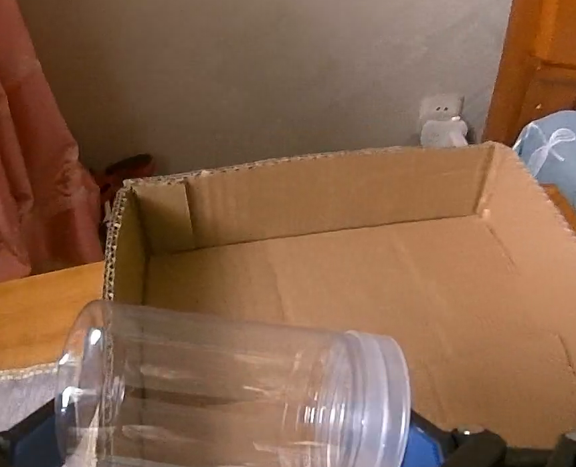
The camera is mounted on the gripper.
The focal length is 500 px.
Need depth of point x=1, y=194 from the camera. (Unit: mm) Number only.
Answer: 495
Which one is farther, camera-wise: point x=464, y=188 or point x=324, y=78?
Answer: point x=324, y=78
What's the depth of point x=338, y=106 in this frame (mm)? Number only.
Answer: 868
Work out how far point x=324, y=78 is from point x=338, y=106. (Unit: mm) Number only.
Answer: 63
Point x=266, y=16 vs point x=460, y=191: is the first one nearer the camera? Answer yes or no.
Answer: no
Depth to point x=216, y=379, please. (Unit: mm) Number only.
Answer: 112
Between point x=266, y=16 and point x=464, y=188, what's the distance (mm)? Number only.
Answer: 525
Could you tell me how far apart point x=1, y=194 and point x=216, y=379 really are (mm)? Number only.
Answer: 495
